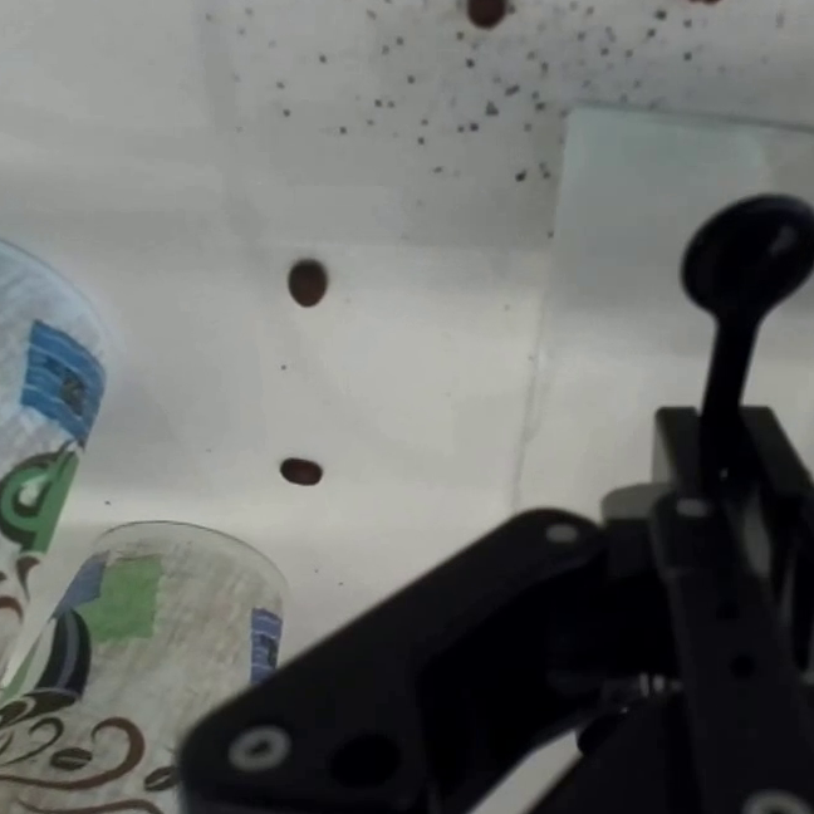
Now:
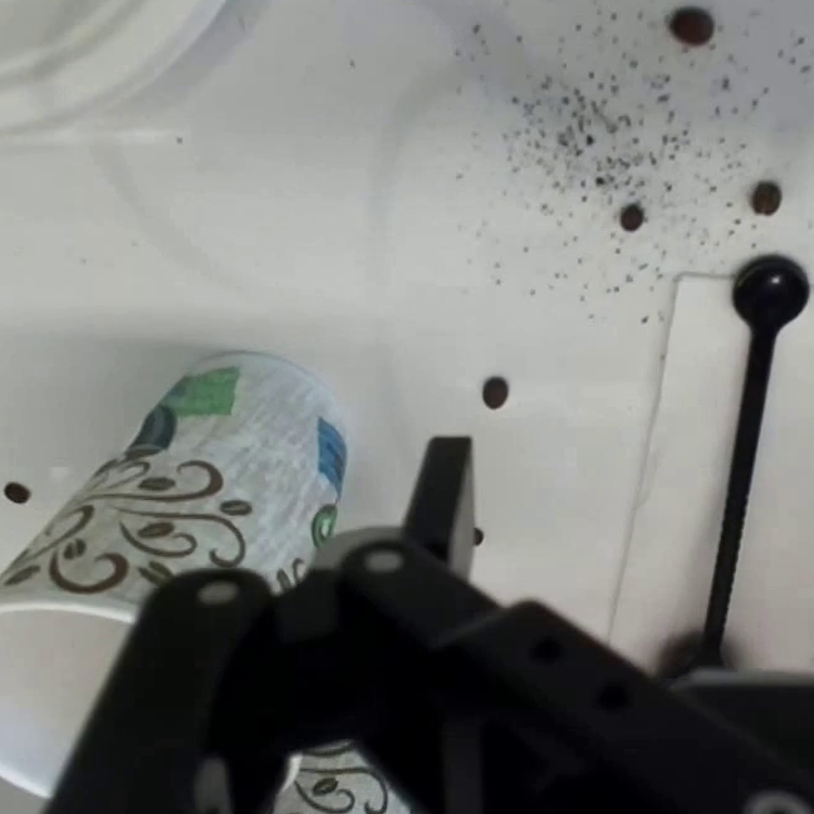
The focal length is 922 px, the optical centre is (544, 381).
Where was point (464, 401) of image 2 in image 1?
[264, 295]
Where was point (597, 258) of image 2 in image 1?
[438, 74]
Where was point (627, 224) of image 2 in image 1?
[480, 16]
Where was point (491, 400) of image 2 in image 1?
[303, 294]
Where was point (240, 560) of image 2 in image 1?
out of view
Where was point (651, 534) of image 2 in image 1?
[547, 474]
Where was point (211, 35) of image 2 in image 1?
out of view
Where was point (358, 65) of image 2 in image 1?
out of view
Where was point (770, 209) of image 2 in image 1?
out of view
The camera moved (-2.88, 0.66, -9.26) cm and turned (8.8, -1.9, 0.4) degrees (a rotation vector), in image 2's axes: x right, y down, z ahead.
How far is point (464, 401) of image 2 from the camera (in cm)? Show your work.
Match in image 1: (264, 295)
Lens distortion: small
With the camera's turn undone = (264, 295) rotated by (-8.8, 1.9, -0.4) degrees = (298, 439)
Shift in x = 298 − 464 = -166 px
Pixels from centre = 298 − 544 = -246 px
Depth = (focal length × move right − pixels from centre × move ahead) / shift = (922 × (-2.88) − (-246) × (-9.26)) / (-166) = (-2655.36 − 2277.96) / (-166) = -4933.32 / (-166) = 29.7 cm
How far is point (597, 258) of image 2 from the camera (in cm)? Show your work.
Match in image 1: (438, 74)
Lens distortion: small
With the camera's turn undone = (438, 74) rotated by (-8.8, 1.9, -0.4) degrees = (471, 226)
Shift in x = 471 − 597 = -126 px
Pixels from centre = 471 − 544 = -73 px
Depth = (focal length × move right − pixels from centre × move ahead) / shift = (922 × (-2.88) − (-73) × (-9.26)) / (-126) = (-2655.36 − 675.98) / (-126) = -3331.34 / (-126) = 26.4 cm
